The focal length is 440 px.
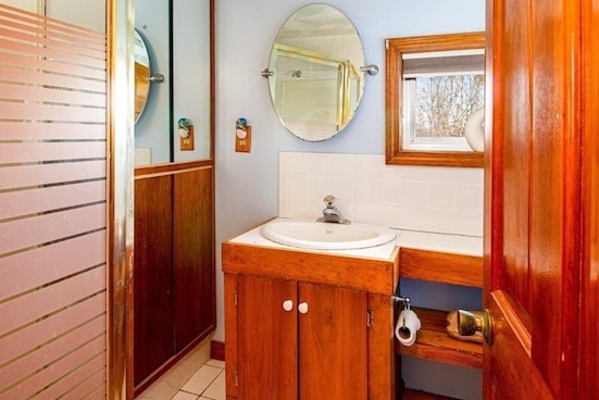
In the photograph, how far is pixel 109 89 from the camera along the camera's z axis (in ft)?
3.93

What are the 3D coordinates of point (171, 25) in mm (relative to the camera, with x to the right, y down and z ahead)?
(-615, -835, 2084)

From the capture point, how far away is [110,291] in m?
1.23

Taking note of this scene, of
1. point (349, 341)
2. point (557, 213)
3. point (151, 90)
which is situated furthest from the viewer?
point (151, 90)

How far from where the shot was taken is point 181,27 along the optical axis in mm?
2149

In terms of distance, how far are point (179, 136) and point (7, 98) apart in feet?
4.26

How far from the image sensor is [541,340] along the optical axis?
55cm

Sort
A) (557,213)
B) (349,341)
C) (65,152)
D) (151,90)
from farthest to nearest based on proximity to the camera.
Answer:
(151,90), (349,341), (65,152), (557,213)

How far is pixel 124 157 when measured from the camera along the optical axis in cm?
128

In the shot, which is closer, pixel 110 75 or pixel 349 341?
pixel 110 75

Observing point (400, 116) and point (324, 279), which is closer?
point (324, 279)

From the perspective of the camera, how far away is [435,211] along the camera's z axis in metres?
2.06

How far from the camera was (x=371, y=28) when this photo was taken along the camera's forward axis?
2.11 meters

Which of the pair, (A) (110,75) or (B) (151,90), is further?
(B) (151,90)

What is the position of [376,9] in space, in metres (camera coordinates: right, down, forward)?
(0.37, -0.91, 2.10)

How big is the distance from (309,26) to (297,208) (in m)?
0.92

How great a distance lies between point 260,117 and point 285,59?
33cm

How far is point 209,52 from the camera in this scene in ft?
7.78

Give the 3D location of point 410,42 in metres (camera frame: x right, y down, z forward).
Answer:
(0.51, -0.72, 2.03)

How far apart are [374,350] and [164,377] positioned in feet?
3.57

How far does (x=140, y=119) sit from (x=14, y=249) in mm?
1135

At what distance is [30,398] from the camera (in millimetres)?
988

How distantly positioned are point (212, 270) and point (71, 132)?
1533 millimetres
